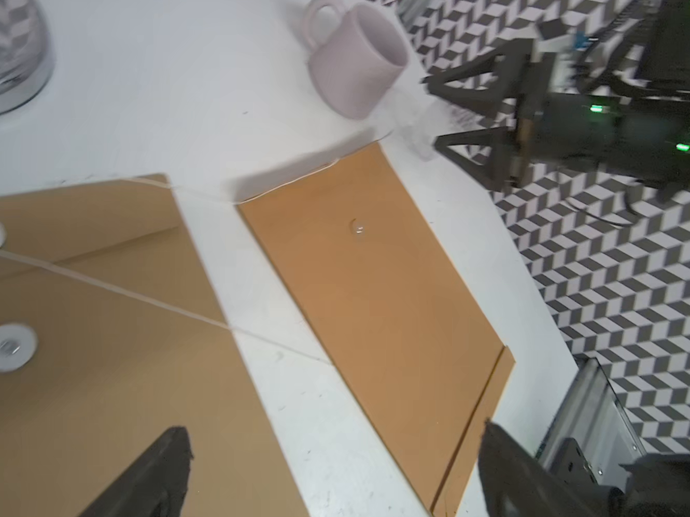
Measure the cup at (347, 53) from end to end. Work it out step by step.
Real size ≈ 14.2 cm
Opposite edges: (303, 19), (390, 87)
Size in pixels = √((390 − 303)² + (87 − 19)²) = 110 px
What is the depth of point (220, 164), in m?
0.328
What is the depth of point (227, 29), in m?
0.406
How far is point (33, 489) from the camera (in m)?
0.184
